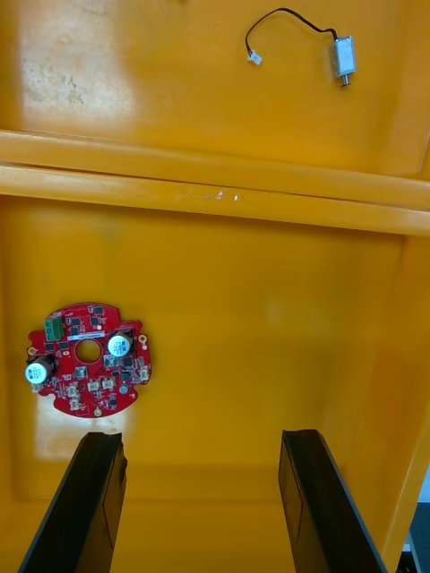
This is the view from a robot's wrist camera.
Could a parallel gripper set to 0.18m close around the round red circuit board?
Answer:
Yes.
distance from camera to the yellow bin (m)? Just the number.
Answer:
0.276
Please estimate how far the yellow bin at (259, 304) lies from the round red circuit board at (87, 361). (in m) Just the number.
Answer:
0.140
